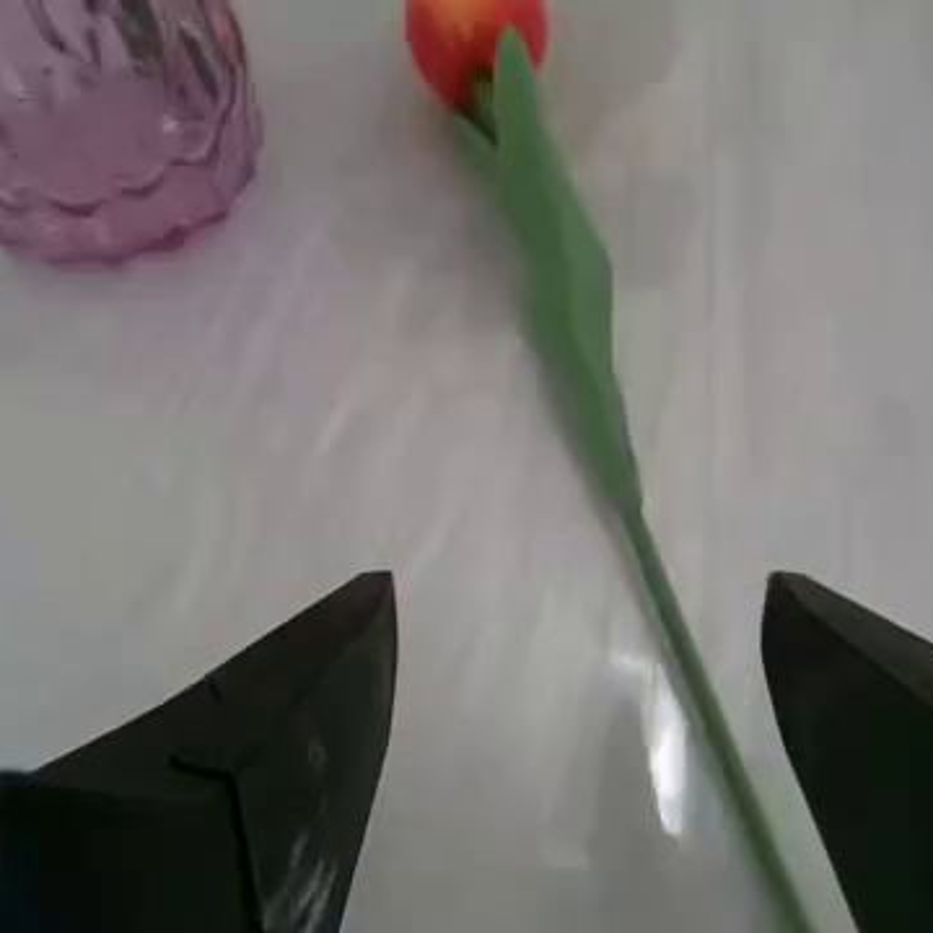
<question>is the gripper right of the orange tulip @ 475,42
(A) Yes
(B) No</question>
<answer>(A)</answer>
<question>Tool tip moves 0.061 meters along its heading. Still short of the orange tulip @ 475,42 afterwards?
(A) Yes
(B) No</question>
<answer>(A)</answer>
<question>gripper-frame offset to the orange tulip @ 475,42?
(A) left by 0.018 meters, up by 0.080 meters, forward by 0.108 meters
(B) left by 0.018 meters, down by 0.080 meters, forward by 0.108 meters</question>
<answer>(A)</answer>
